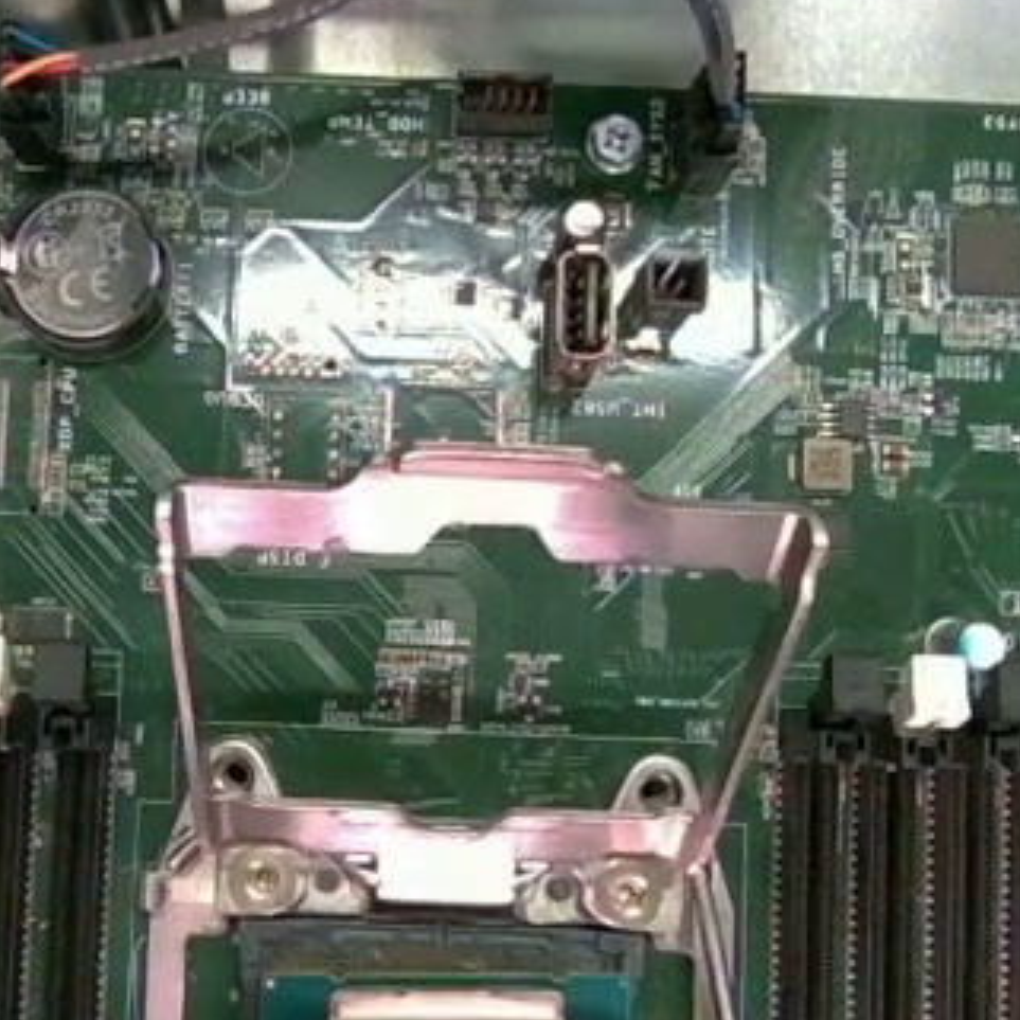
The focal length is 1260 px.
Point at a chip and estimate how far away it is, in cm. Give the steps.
Location: (992, 258)
Opposite edges: (992, 214), (992, 297)
Size in the image = 297 - 214 = 83 px
Physical size ≈ 1.2 cm
Depth = focal length · physical size / size in the image = 1260 · 1.2 / 83 = 18.2 cm
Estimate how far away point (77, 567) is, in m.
0.17
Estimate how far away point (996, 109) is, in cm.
17.3
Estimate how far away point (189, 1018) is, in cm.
16.2
